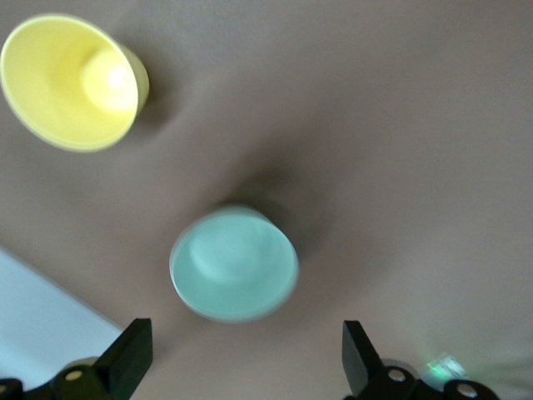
Input: Can you tell me the distance from the gripper's fingers to the bowl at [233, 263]?
a) 4.9 inches b) 6.9 inches c) 9.8 inches
Output: b
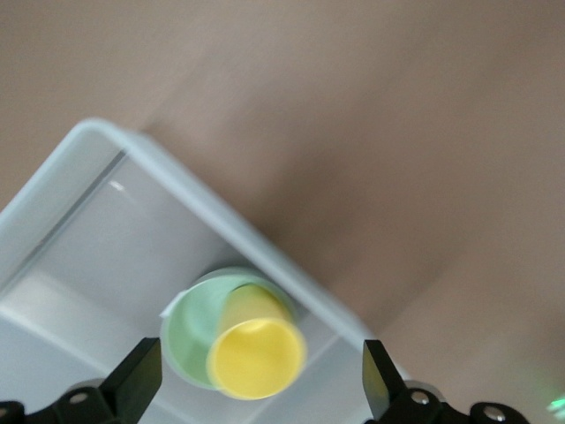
Input: Can you tell me the distance from the gripper's fingers to the cup at [256, 357]?
a) 9.8 inches b) 16.2 inches c) 3.6 inches d) 5.9 inches
Output: d
